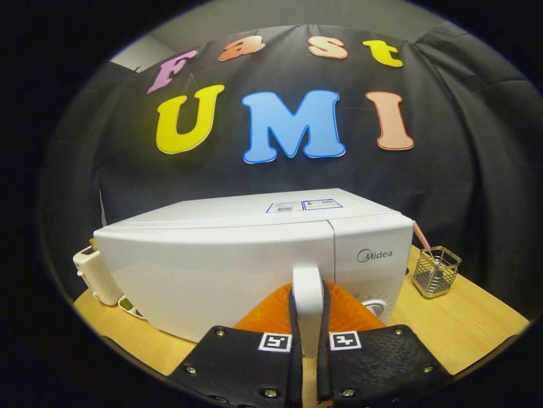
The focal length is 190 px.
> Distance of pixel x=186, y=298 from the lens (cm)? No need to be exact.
About 16 cm from the camera.
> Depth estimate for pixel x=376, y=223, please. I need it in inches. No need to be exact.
5 in, roughly.
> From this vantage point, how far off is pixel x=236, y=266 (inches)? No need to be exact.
5 in or so.
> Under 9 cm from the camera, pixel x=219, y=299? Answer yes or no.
no
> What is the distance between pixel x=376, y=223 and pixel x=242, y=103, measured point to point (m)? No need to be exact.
About 0.64 m, straight-line.
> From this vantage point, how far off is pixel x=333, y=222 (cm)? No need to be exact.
Maybe 14 cm.
